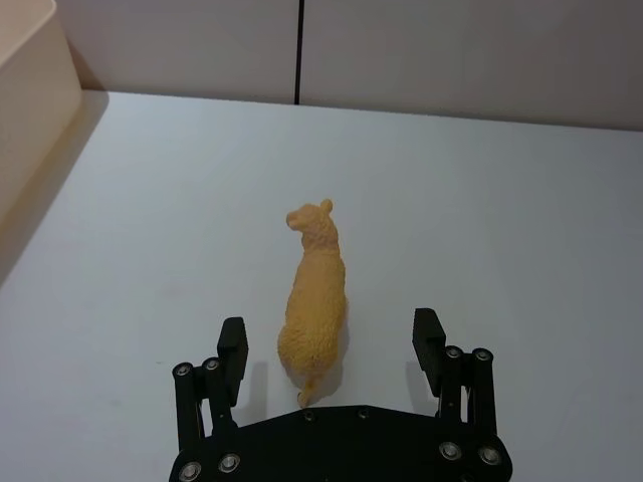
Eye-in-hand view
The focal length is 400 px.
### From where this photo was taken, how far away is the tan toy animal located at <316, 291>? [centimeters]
17.8cm.

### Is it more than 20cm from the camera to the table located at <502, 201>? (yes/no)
Yes.

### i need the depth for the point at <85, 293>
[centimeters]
22.7cm.

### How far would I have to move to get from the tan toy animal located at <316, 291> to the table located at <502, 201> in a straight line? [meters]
0.205m.

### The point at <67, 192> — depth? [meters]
0.277m.

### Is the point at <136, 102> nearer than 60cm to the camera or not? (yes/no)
Yes.

